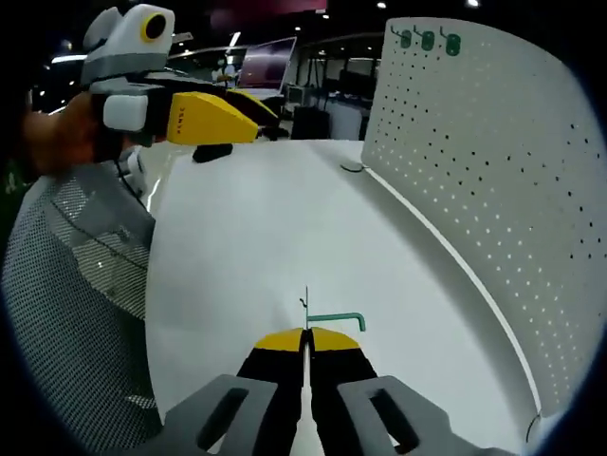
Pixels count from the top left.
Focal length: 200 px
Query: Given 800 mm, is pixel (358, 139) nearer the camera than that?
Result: nope
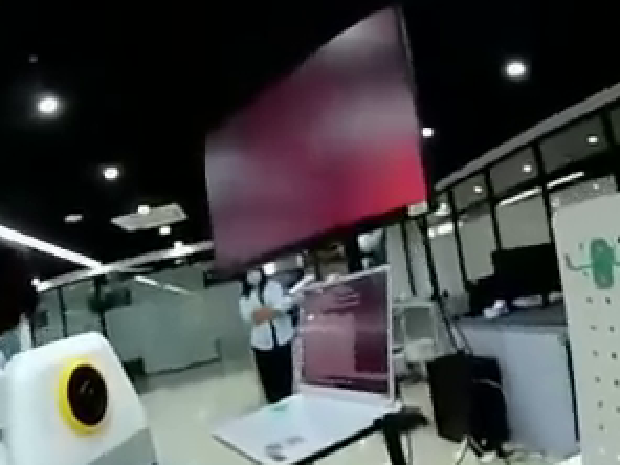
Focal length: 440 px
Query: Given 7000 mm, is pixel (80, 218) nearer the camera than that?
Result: yep
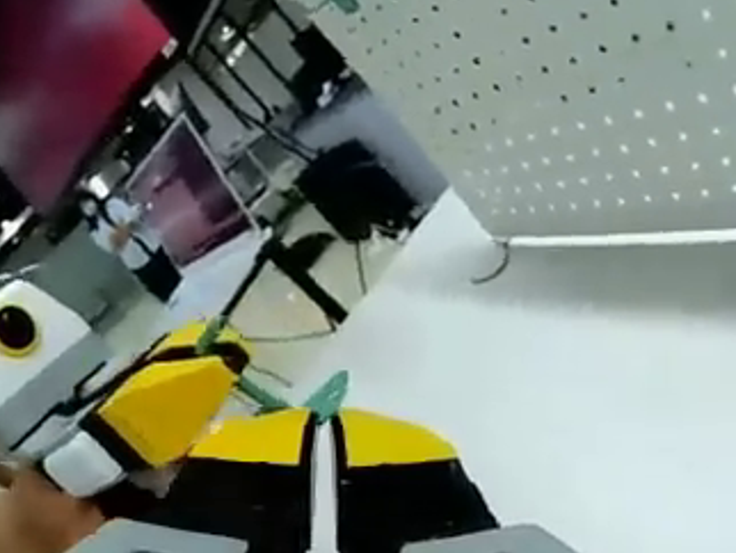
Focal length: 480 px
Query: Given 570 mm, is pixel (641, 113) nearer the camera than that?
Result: yep
